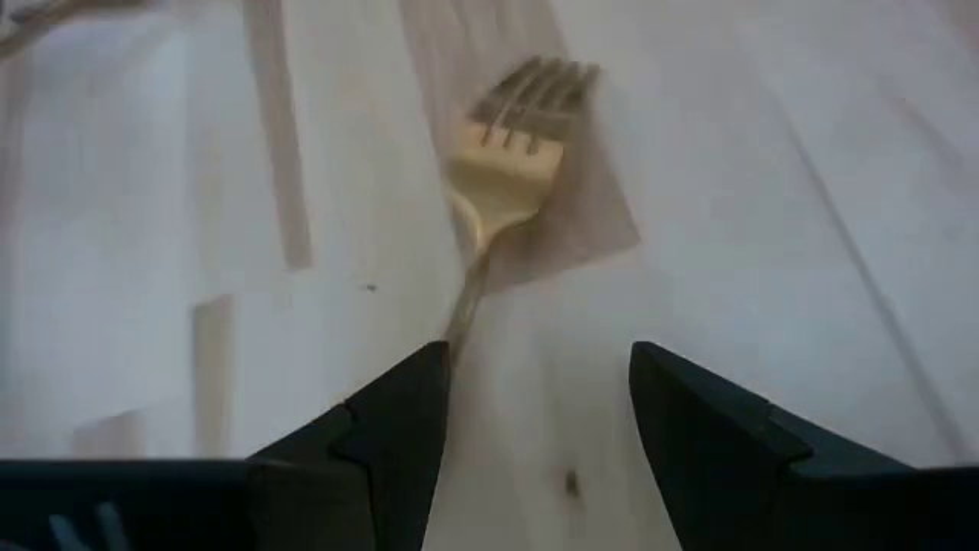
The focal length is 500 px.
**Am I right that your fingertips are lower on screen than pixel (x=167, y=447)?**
no

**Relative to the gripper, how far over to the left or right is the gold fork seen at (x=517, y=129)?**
left 0.2 inches

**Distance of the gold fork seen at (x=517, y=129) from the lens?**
5.1 inches

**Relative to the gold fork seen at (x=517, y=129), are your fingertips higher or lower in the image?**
lower

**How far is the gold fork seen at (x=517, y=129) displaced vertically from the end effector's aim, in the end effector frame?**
up 1.8 inches

